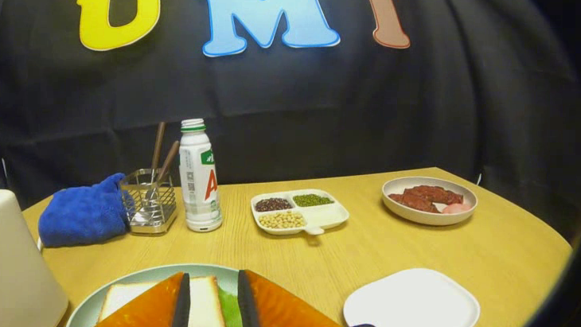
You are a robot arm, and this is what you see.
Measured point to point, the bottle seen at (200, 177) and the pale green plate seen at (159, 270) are 17 centimetres apart.
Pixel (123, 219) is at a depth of 35 centimetres.
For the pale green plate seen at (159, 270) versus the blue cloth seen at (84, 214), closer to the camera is the pale green plate.
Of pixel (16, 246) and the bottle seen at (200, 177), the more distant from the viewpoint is the bottle seen at (200, 177).
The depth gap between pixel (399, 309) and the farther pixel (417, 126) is 49 centimetres.
